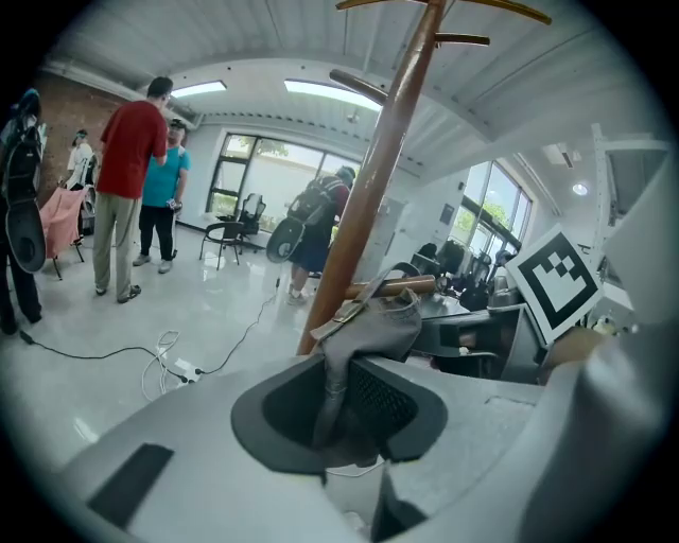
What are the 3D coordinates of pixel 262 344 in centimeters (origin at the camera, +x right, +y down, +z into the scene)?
(-64.6, 60.7, 121.0)

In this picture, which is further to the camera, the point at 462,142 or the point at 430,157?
the point at 430,157

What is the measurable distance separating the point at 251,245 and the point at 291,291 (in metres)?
1.763

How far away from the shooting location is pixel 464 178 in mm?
2942

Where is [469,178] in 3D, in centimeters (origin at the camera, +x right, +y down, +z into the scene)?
(323.9, -233.9, 299.4)

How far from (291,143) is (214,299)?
11.899ft

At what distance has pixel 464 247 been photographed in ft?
11.095

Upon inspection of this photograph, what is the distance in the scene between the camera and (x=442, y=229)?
3284 mm

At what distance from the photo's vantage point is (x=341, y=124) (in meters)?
2.466

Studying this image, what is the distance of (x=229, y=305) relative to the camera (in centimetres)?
145.5

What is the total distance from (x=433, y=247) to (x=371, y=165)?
379.9cm

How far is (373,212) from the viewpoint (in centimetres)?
13.9

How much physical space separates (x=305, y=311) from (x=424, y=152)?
3.469 metres

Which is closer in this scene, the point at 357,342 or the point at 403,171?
the point at 357,342

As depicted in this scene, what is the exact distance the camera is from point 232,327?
4.052 feet

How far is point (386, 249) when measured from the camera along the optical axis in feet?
10.209

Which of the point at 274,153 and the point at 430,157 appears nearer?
the point at 430,157

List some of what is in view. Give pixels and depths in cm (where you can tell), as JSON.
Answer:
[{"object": "short wooden peg", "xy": [401, 284]}, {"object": "coat rack pole", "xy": [384, 159], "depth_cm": 12.4}]
